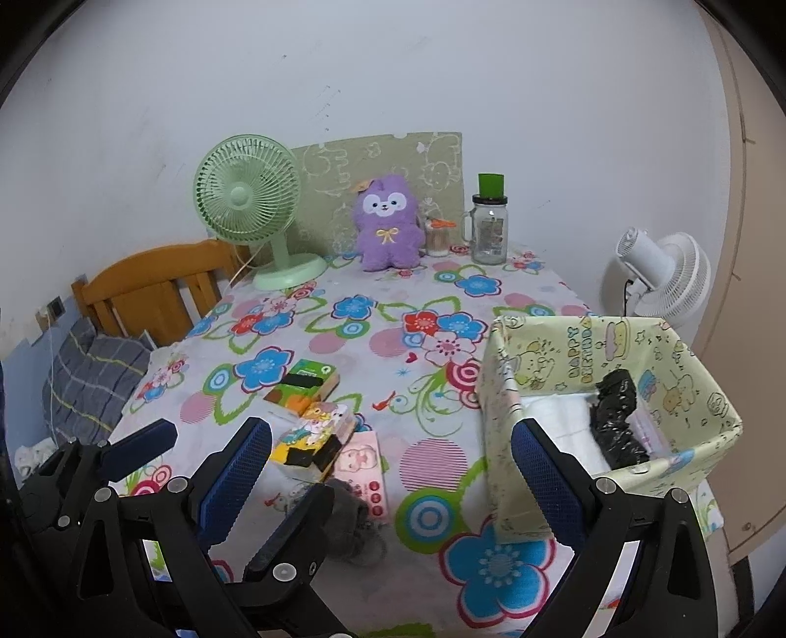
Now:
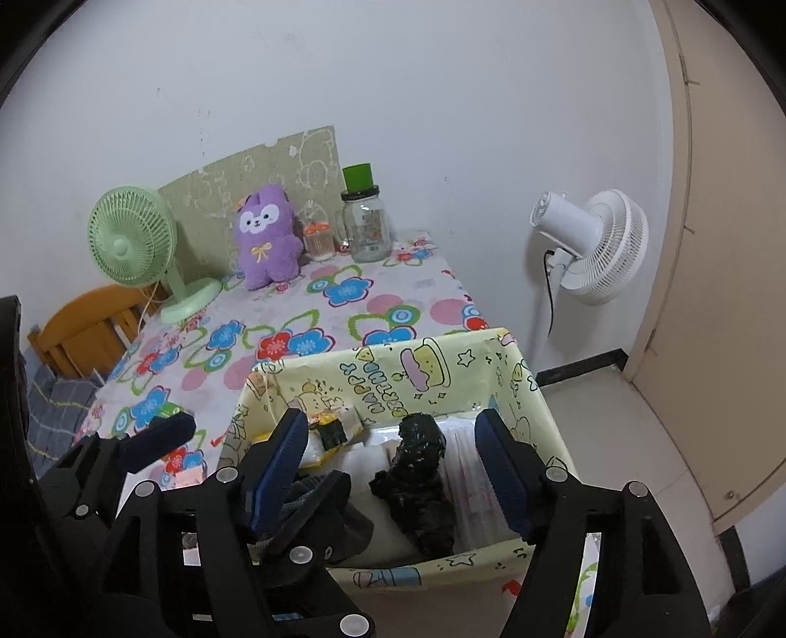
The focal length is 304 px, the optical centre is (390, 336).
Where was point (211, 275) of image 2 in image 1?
[312, 251]
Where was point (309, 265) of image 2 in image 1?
[425, 258]
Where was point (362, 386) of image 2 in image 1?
[575, 350]
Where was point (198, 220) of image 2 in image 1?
[308, 194]
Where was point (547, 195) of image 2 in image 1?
[633, 230]
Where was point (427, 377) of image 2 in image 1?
[616, 348]
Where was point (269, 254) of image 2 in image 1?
[395, 239]
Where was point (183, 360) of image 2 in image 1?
[302, 325]
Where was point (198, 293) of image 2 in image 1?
[303, 265]
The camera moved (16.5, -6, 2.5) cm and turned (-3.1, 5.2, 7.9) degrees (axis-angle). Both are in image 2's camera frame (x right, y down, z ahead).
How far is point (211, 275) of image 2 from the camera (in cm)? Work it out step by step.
In image 1: (312, 251)
Lens distortion: too large to triangulate
Depth ≈ 67.8 cm
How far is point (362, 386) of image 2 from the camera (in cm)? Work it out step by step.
In image 1: (575, 350)
Lens distortion: too large to triangulate
Depth ≈ 22.6 cm
